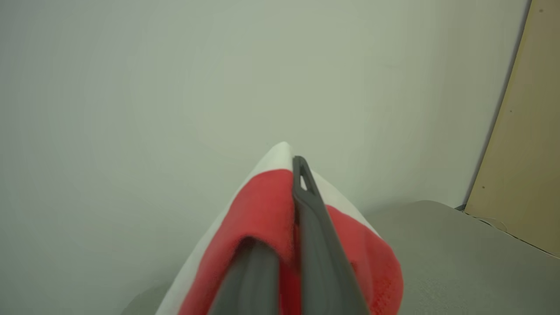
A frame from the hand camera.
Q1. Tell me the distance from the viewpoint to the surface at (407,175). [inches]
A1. 25.7 in or so.

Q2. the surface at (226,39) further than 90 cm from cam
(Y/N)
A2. N

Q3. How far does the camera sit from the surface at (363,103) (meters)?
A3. It's 0.488 m away.

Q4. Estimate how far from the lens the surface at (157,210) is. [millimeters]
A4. 423 mm from the camera.

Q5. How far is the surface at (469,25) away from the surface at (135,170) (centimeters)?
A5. About 85.2 cm.

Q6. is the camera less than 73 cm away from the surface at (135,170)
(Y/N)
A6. Y

